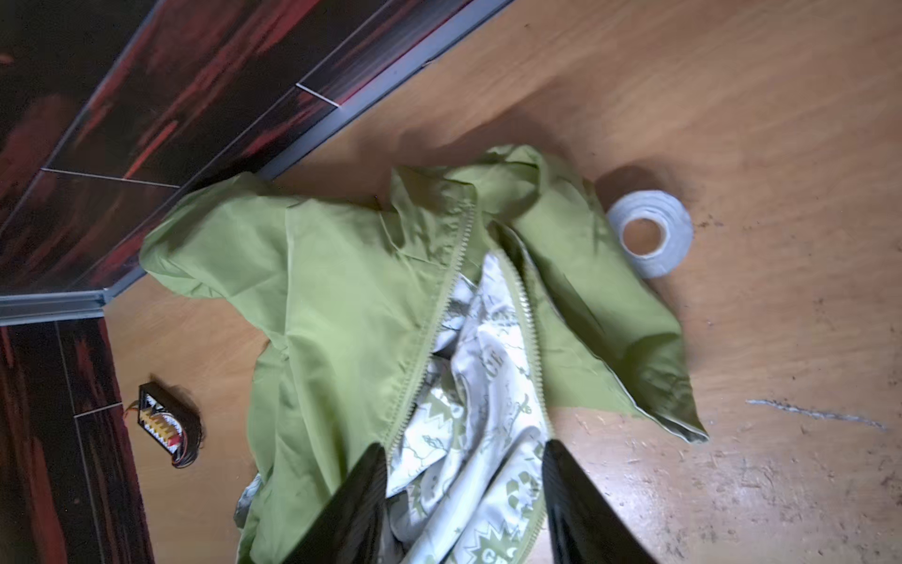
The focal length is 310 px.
Estimate the left/right move needed to align the gripper with the white tape roll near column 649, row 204.
1. left 12.8cm
2. right 12.8cm
2. right 12.8cm
How far vertically does the white tape roll sit from the gripper's forward line, in the gripper's own frame?
1. down 3.5cm
2. up 3.5cm
2. up 3.5cm
